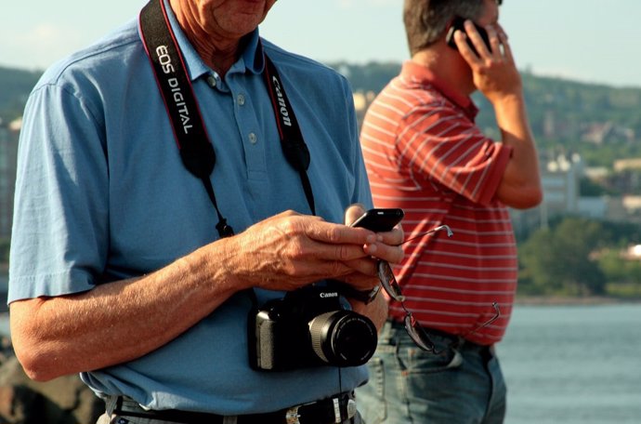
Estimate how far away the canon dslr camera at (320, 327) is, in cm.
408.5
